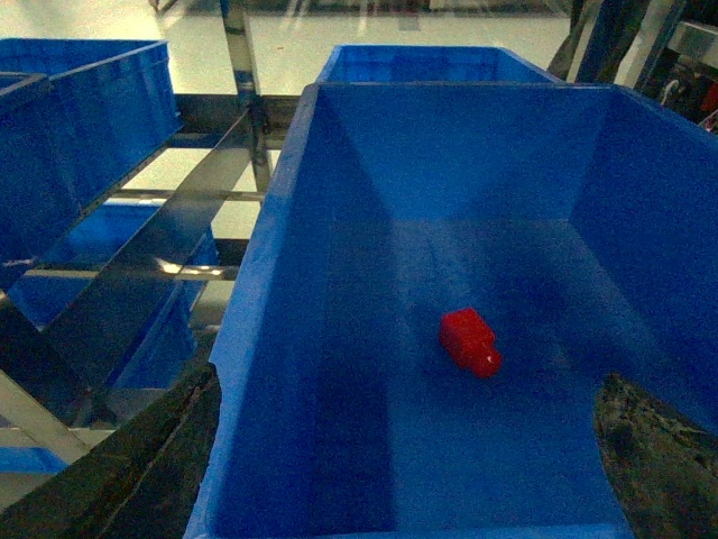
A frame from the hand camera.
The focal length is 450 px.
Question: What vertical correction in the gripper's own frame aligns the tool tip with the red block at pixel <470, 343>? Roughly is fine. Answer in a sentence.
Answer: The up/down offset of the red block at pixel <470, 343> from the tool axis, in the gripper's frame, is 16 centimetres down.

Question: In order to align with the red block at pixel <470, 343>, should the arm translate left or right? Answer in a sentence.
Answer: Compared with the jaws, the red block at pixel <470, 343> is off to the right.

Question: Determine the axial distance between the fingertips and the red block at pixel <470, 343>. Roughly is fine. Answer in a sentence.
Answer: Measured along the approach axis, the fingertips are short of the red block at pixel <470, 343> by 22 centimetres.

